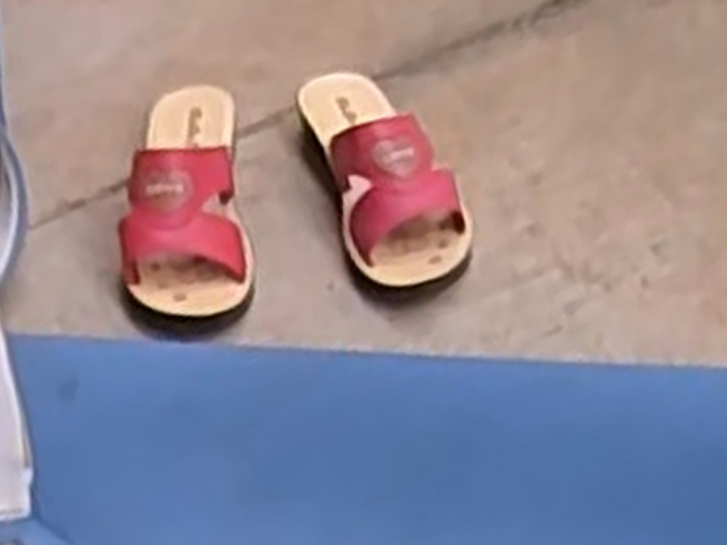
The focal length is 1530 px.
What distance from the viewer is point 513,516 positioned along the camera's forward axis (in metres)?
0.873

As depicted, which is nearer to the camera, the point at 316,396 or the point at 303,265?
the point at 316,396

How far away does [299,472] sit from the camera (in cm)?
91.1

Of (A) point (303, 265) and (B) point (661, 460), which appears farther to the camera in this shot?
(A) point (303, 265)

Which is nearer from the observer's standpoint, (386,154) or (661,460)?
(661,460)

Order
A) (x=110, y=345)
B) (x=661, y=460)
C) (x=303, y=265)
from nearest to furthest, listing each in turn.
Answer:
(x=661, y=460) → (x=110, y=345) → (x=303, y=265)

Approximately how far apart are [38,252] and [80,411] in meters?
0.192

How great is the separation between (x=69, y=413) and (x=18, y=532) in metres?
0.077

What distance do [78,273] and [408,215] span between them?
235mm

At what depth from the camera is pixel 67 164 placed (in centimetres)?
114.6

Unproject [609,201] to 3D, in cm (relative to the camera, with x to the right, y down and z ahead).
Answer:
(18.0, -5.2, 111.7)

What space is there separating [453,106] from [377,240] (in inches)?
7.59

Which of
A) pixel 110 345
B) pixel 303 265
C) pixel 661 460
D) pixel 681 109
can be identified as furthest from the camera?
pixel 681 109

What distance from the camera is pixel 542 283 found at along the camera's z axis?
1050 mm

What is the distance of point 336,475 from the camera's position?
905mm

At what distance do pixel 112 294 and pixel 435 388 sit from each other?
25.8 centimetres

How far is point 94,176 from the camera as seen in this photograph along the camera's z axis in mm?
1136

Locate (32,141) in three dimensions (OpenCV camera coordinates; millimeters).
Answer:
(-251, -100, 1160)

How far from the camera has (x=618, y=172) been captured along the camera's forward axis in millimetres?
1143

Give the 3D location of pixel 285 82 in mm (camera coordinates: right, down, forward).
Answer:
(-64, -156, 1250)

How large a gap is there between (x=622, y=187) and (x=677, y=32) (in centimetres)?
21.8

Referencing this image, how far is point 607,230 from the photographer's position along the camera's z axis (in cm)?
109.4

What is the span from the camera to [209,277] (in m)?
1.040
